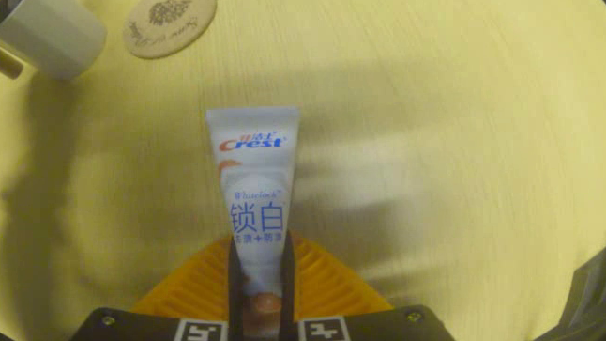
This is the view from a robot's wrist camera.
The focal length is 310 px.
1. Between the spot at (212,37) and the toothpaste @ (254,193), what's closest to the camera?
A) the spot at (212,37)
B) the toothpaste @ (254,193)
B)
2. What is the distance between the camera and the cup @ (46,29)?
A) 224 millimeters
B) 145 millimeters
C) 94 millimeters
B)
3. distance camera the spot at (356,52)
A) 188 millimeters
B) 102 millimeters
A)
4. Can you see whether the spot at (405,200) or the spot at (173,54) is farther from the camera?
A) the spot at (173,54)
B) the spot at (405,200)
A)
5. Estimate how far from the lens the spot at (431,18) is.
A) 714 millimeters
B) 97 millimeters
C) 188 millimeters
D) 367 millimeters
C)
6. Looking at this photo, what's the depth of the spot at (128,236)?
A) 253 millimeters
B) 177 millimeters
B)
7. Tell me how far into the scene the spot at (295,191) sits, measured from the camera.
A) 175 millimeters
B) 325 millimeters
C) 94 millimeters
A)
